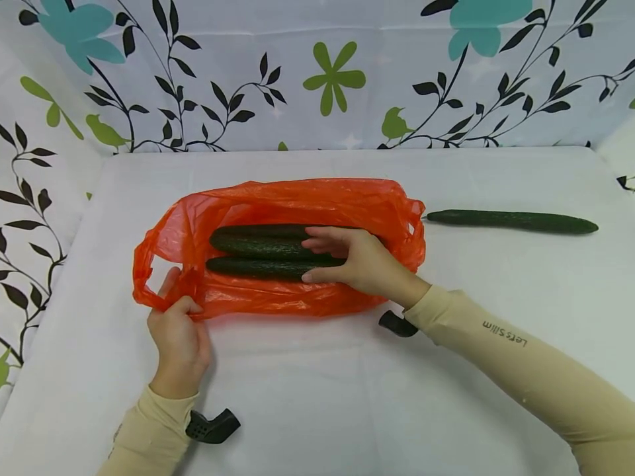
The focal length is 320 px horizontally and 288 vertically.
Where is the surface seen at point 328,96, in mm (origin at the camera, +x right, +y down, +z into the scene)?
(18, -271, 550)

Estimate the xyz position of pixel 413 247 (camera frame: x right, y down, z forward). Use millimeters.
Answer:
(128, 15, 432)

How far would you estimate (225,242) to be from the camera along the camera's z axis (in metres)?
0.494

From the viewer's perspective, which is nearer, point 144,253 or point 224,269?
point 144,253

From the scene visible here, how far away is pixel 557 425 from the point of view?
315 mm

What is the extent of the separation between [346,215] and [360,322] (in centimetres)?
17.5

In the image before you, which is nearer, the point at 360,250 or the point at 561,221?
the point at 360,250

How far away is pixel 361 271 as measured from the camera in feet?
1.205

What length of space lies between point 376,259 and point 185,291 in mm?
255

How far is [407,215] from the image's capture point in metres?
0.425

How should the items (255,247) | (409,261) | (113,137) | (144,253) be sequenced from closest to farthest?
(144,253) < (409,261) < (255,247) < (113,137)

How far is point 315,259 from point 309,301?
0.077m

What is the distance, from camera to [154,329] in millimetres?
378

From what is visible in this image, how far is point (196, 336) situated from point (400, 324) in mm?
255

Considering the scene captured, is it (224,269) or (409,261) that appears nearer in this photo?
(409,261)

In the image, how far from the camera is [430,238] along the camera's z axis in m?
0.559

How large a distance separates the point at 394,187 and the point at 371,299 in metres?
0.214

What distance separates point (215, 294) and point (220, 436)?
0.654ft

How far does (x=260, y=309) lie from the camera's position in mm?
427

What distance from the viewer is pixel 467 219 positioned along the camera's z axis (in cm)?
55.6

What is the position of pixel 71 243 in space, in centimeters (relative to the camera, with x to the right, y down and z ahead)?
(-42.0, 1.1, 52.9)

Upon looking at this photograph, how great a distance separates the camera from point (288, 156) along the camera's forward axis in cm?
66.1

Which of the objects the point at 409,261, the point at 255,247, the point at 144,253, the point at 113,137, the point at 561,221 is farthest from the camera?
the point at 113,137
